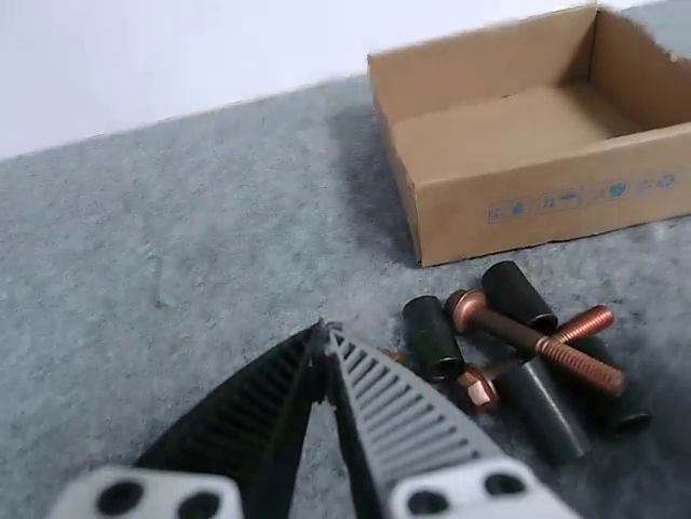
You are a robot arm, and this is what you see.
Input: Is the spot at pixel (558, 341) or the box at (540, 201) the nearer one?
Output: The spot at pixel (558, 341)
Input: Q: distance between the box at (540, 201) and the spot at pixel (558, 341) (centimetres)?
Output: Roughly 6.4 centimetres
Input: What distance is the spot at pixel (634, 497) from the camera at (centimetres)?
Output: Roughly 15.9 centimetres
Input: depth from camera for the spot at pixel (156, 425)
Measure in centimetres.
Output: Roughly 21.3 centimetres
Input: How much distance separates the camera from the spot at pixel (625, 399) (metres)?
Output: Roughly 0.166 metres
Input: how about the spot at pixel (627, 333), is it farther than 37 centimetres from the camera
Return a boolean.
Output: False
